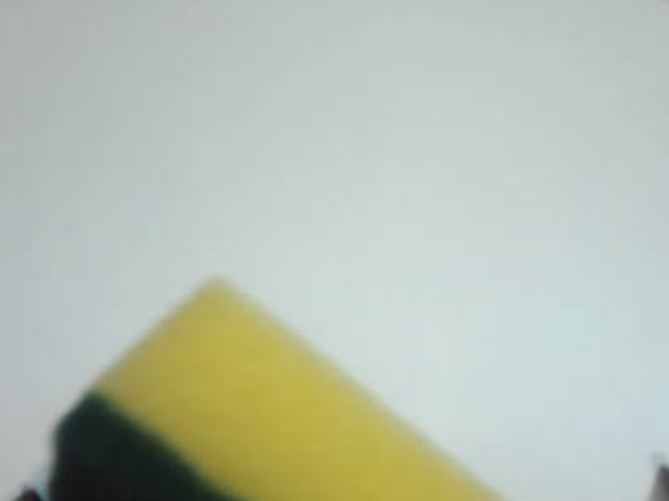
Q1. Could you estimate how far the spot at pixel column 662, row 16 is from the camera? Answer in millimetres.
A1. About 401mm.

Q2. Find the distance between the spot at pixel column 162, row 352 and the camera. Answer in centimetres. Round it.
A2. About 22cm.

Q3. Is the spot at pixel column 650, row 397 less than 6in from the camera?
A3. No.

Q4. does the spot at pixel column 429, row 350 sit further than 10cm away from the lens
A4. Yes.

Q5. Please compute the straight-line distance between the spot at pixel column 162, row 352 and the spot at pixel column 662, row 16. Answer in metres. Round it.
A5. About 0.33m.

